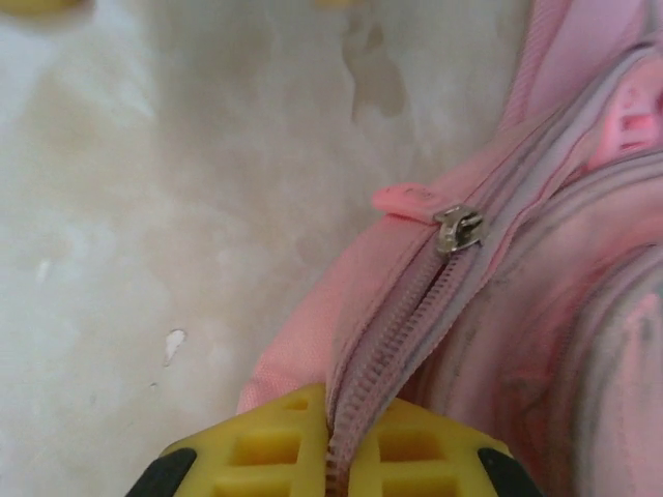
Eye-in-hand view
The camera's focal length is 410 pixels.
Please report the distance between the lens and the surface at <655, 162>. Give it in m. A rough figure will do.
0.13 m
How far back from the lens is the slider at <456, 230> in m? A rough figure will do.
0.09 m
In the actual world, the slider at <456, 230> is how far from the surface at <175, 122> in m? A rough figure will do.
0.10 m
